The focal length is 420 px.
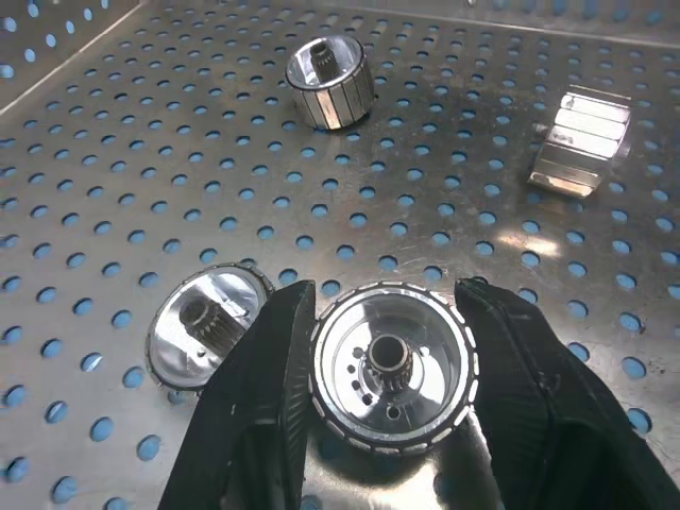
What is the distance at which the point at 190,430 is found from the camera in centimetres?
6.3

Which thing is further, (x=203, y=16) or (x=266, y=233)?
(x=203, y=16)

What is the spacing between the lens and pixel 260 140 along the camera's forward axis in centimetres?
17.6

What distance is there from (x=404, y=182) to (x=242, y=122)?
7.9 centimetres

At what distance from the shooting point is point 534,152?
16.3cm

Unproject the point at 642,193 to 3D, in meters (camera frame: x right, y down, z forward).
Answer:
(0.111, -0.023, 0.149)

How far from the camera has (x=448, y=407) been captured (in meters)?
0.09

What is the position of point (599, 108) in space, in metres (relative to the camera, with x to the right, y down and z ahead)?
(0.084, -0.047, 0.131)

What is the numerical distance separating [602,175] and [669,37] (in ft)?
0.40

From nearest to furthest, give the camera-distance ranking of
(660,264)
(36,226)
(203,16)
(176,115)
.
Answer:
(660,264), (36,226), (176,115), (203,16)

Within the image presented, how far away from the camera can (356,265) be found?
0.14m

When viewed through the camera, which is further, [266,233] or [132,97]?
[132,97]

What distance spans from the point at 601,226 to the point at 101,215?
182 millimetres

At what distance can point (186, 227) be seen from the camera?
150mm

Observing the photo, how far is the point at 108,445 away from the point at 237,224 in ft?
0.26

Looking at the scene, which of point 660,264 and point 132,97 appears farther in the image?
point 132,97

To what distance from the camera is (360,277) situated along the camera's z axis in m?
0.14

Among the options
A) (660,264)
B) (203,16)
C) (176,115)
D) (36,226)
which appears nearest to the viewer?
(660,264)

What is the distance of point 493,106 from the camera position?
0.595ft

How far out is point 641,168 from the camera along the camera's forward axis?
15.6 centimetres

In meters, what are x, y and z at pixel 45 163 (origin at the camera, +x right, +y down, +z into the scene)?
(-0.126, -0.040, 0.176)

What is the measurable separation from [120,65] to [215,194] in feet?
0.40

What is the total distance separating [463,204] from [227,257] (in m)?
0.09
